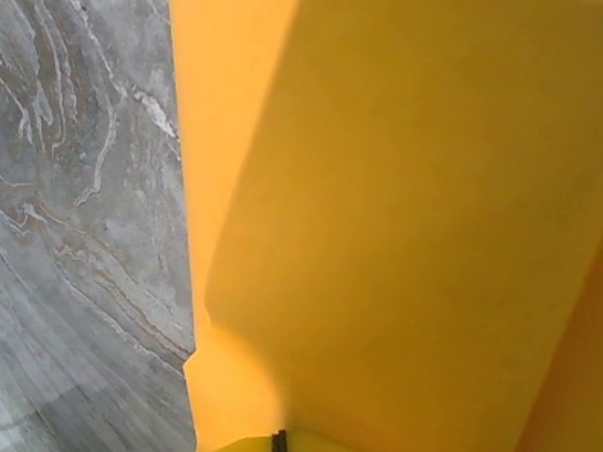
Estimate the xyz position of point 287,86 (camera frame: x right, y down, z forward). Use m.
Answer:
(-0.002, -0.016, 0.069)

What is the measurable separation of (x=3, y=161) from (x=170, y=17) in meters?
0.08

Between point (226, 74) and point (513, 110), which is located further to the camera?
point (226, 74)

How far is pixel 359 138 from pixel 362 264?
15mm

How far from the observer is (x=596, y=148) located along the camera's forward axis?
5.0cm

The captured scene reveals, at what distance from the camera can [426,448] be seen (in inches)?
2.89

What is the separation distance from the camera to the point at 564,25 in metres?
0.05

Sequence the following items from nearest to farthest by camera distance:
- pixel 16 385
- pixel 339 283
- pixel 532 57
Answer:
pixel 532 57, pixel 339 283, pixel 16 385

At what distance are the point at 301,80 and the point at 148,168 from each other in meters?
0.04

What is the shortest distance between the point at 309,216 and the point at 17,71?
0.278ft

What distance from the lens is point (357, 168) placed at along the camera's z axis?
6.6cm

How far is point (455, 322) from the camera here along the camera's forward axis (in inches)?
2.56

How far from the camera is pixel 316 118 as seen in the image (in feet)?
0.22

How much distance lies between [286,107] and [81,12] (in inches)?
2.00

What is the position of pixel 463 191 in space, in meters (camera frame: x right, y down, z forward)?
(0.016, -0.003, 0.059)

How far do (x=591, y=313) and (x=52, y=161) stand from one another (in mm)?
108

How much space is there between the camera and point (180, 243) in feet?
0.33

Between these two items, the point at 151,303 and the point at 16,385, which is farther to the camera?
the point at 16,385

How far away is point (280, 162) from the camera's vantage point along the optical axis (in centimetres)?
7.3

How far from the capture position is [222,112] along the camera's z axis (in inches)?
3.10

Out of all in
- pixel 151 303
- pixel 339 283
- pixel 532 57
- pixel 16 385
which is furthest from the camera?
pixel 16 385

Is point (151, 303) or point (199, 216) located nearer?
point (199, 216)

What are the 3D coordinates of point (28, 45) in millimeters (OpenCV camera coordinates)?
(-54, -36, 116)
